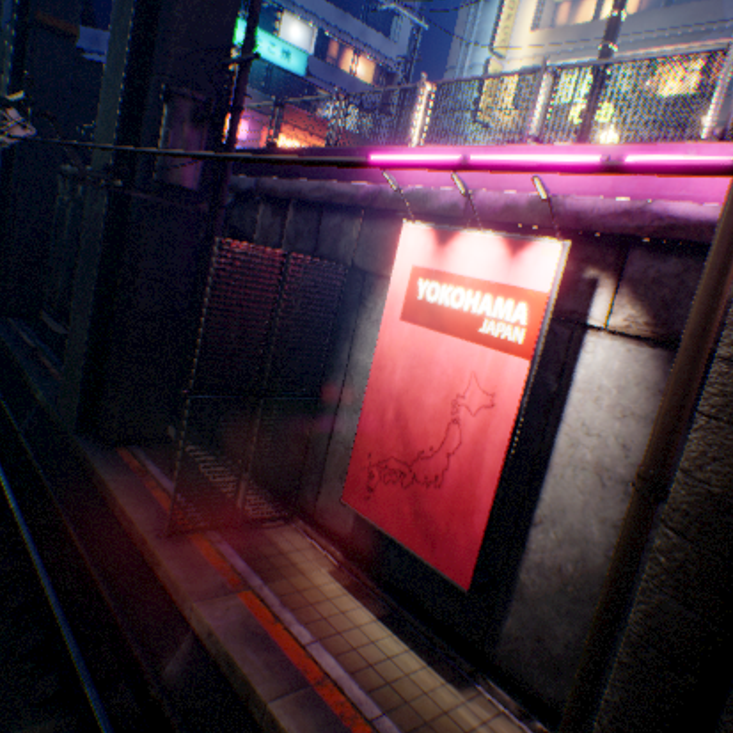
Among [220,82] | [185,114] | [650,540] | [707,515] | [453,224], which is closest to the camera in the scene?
[707,515]

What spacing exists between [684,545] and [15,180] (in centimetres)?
2507

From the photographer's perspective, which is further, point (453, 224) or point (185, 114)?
point (185, 114)

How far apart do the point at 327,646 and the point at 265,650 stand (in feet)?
2.72

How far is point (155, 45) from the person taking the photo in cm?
1136

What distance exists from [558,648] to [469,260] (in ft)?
16.0

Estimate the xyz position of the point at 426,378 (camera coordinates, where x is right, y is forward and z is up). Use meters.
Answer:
(0.83, 7.69, -0.17)

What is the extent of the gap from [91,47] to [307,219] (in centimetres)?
2301

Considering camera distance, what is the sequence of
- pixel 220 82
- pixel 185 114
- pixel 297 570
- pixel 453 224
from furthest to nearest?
pixel 220 82 → pixel 185 114 → pixel 297 570 → pixel 453 224

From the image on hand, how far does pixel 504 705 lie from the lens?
7117 millimetres

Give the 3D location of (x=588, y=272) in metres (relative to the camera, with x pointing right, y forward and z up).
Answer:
(2.64, 6.69, 1.12)

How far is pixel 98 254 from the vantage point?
1213 cm

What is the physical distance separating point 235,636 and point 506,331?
5.19 meters

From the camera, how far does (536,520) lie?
7071 mm

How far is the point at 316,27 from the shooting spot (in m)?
32.1

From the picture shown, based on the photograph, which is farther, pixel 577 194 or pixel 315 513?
pixel 315 513

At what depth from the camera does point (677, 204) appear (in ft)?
19.1

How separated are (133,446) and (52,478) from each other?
193 centimetres

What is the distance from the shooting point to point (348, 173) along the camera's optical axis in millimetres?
10798

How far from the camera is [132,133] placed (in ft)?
38.7

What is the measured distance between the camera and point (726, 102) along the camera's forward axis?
17839mm

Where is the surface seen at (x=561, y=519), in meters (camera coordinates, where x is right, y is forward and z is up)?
(2.37, 6.82, -1.84)
